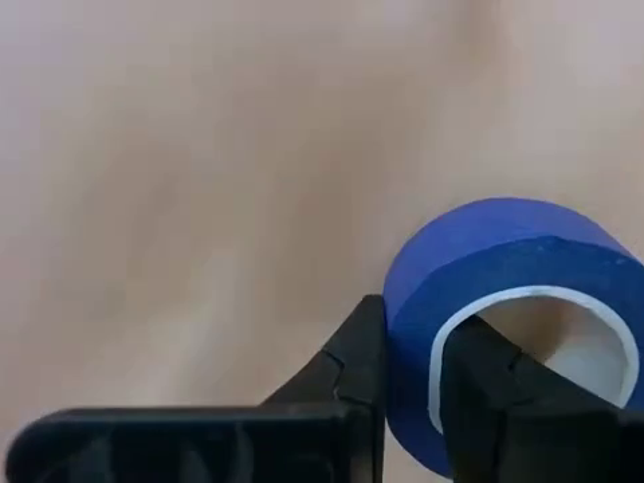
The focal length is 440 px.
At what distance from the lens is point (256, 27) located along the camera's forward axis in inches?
3.67

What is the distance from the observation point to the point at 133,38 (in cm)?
9.3

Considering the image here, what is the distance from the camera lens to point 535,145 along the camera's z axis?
0.104 metres

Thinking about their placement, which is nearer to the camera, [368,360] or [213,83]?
[368,360]

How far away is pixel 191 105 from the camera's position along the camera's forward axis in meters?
0.097

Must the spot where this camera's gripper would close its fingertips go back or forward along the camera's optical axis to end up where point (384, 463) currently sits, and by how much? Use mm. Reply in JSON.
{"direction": "forward", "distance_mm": 20}

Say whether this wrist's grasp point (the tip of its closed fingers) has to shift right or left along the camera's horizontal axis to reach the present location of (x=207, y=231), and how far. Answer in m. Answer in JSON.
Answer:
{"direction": "left", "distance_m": 0.048}

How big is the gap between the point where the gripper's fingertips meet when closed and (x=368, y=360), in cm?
4.0

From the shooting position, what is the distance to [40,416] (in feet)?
0.381

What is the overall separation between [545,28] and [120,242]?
11.0cm

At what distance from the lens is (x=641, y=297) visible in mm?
73

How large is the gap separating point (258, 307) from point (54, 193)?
0.169 feet

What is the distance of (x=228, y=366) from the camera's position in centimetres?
11.6

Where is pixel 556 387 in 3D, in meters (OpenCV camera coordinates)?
(0.034, 0.021, 0.059)

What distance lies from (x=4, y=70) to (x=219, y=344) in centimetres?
7.4

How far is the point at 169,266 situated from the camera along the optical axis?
4.22 inches

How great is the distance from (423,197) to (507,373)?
0.053 m

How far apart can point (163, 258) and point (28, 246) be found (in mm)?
28

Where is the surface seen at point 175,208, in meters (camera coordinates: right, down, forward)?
(-0.033, -0.007, 0.103)

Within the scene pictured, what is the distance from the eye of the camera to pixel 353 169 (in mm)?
103

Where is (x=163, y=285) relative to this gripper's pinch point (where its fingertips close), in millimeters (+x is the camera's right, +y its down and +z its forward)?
(-59, -10, 1)

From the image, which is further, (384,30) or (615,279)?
(384,30)

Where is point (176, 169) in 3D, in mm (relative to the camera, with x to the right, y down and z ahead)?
(-32, -16, 101)

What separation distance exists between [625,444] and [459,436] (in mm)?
45
